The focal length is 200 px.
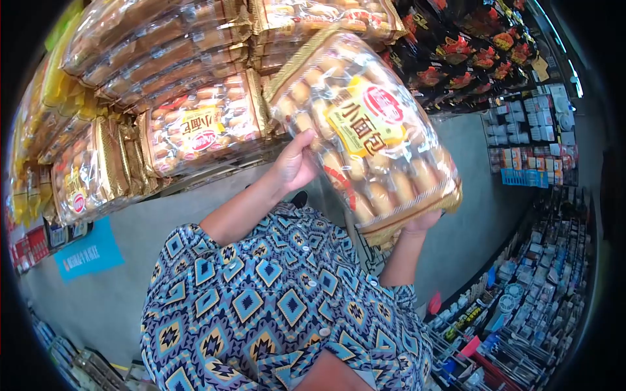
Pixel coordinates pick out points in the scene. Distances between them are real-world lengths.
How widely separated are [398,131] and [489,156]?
10.717 ft

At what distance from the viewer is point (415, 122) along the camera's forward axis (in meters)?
0.234

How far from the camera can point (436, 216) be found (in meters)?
0.361

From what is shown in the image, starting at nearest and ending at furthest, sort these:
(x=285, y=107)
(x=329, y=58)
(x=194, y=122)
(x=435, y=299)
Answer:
1. (x=329, y=58)
2. (x=285, y=107)
3. (x=194, y=122)
4. (x=435, y=299)

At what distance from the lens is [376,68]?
0.230m

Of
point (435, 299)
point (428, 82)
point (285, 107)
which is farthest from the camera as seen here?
point (435, 299)

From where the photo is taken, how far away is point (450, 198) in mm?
239

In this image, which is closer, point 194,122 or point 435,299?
point 194,122

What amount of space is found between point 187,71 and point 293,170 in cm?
32.7

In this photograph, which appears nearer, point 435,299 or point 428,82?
point 428,82

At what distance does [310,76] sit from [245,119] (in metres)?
0.211

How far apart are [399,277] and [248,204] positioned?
390mm

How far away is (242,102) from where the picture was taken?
0.419 m

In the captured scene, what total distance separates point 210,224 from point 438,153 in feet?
1.312

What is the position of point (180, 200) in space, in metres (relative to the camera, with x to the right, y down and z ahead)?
(-0.969, 0.043, 1.271)

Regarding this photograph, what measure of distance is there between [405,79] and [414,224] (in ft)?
1.282

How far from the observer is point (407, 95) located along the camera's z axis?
228 mm

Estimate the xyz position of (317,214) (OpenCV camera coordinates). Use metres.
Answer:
(0.022, 0.062, 0.656)

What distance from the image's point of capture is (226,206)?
357 mm

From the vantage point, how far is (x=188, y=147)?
0.401 metres

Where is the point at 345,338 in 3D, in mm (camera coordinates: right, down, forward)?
(40, 164, 183)

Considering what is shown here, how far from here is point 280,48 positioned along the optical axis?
347 millimetres
